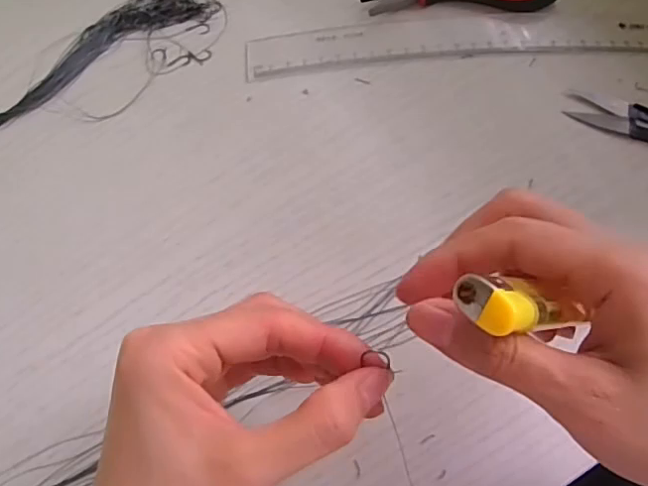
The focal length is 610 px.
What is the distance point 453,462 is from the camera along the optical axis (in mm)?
268

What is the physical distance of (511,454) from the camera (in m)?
0.27

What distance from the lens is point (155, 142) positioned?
0.35 meters

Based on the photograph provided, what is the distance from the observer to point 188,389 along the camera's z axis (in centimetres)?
17.9

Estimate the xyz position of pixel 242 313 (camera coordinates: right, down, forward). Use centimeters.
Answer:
(-2.6, 2.2, 19.3)

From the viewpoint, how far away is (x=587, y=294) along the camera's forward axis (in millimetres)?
169

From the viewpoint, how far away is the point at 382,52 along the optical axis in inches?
13.84

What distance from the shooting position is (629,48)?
1.102ft

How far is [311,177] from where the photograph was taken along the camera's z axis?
0.33 metres

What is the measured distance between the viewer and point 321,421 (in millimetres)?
175
